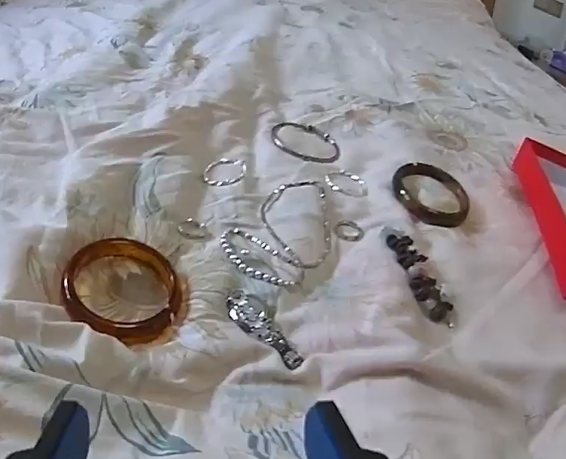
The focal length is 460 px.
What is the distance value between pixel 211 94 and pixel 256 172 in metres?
0.115

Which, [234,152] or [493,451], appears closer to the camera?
[493,451]

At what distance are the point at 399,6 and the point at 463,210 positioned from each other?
3.694 feet

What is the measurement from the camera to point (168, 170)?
1.196 ft

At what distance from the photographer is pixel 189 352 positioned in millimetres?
240

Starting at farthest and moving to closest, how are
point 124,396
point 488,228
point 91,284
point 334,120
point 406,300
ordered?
point 334,120
point 488,228
point 406,300
point 91,284
point 124,396

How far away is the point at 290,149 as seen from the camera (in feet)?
1.432

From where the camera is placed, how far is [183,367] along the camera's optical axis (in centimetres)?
23.2

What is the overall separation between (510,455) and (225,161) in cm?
32.4

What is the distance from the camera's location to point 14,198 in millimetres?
299

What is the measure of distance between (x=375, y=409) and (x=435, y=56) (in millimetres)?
795

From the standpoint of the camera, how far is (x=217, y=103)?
1.475 ft

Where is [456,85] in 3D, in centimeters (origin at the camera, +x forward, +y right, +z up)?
(69.5, 29.3, 24.1)

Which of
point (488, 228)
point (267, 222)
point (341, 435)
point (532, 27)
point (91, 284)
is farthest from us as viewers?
point (532, 27)

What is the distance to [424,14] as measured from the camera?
49.21 inches

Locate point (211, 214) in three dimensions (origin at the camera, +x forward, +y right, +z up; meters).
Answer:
(0.346, -0.054, 0.012)

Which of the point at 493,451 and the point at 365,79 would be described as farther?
the point at 365,79

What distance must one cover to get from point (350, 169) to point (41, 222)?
0.277 meters

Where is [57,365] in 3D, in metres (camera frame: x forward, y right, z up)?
(0.194, -0.108, -0.065)

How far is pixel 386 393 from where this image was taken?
22.9 cm

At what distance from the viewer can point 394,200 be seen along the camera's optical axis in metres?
0.392

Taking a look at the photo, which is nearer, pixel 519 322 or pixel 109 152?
pixel 519 322

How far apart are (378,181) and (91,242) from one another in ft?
0.848
